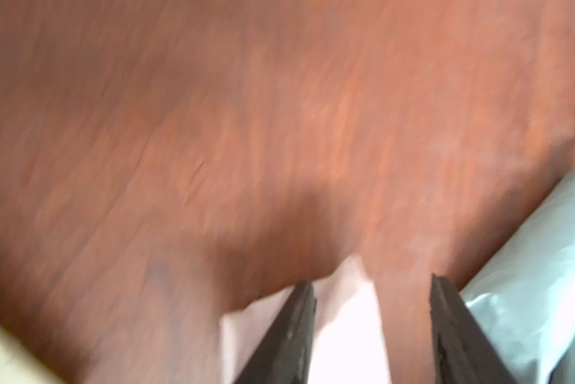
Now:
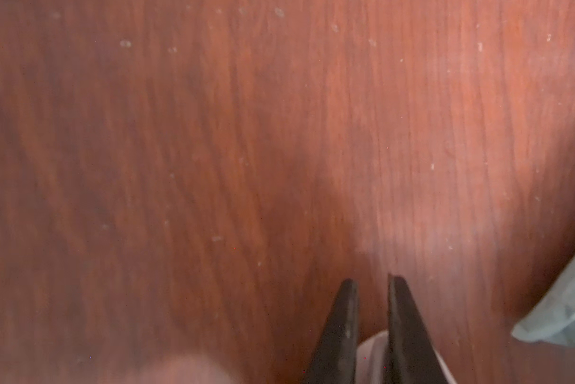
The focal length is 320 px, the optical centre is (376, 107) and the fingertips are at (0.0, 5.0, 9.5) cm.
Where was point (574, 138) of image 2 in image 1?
[490, 204]
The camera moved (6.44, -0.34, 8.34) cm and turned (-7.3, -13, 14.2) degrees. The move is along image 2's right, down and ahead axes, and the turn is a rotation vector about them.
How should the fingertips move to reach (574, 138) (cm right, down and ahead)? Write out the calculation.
Same point in image 1: (490, 204)
Lens distortion: small, but non-square pixels can throw off triangulation
Depth ≈ 13.7 cm
Right of the camera = (x - centre x) · depth / focal length = (574 - 376) · 13.7 / 320 = 8.5 cm
Down from the camera = (y - centre y) · depth / focal length = (138 - 107) · 13.7 / 320 = 1.3 cm
Offset = (right, down, depth) - fingertips = (8.5, 1.3, 13.7) - (0.0, 5.0, 9.5) = (8.5, -3.7, 4.2) cm
Between the fingers? no
